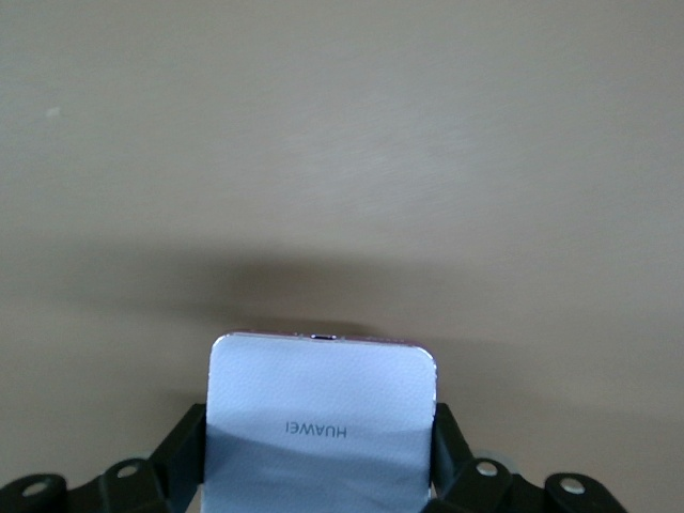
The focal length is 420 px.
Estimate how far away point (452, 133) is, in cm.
18.4
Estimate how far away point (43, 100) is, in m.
0.176
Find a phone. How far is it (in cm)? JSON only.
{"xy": [319, 419], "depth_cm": 12.9}
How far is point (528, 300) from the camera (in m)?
0.194
